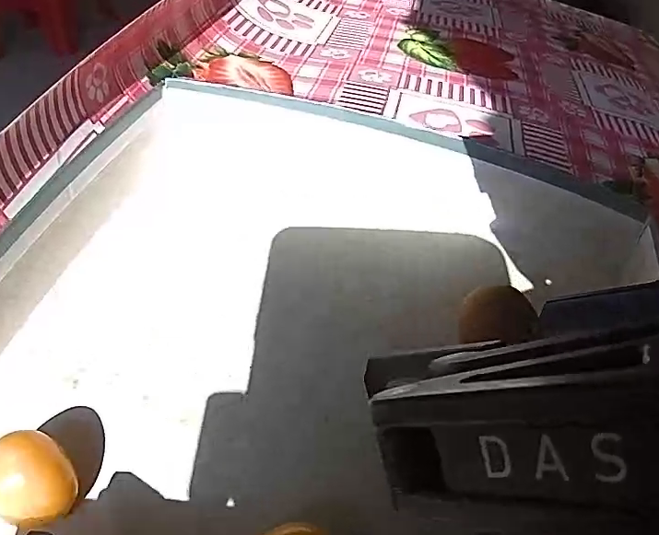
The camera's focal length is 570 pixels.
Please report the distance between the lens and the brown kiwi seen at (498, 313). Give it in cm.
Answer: The camera is 16.6 cm from the brown kiwi seen at (498, 313).
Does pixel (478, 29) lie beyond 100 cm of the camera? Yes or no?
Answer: No
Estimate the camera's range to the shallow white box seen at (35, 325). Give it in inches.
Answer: Approximately 6.5 in.
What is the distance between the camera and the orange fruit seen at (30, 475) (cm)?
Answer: About 11.1 cm from the camera.
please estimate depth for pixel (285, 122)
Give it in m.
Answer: The depth is 0.219 m.
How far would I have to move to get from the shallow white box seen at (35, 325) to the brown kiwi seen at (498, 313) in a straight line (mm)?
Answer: About 144 mm apart.
